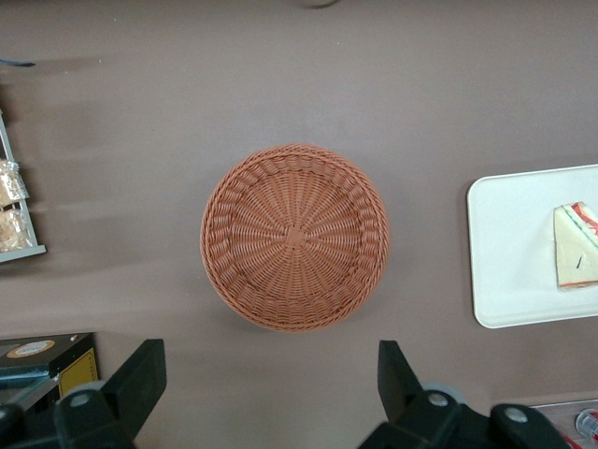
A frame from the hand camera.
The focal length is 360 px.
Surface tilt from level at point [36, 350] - 90 degrees
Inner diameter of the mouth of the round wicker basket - 27.5 cm
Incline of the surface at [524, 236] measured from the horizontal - 0 degrees
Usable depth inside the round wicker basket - 4.7 cm
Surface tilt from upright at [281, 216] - 87 degrees
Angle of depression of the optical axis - 85 degrees
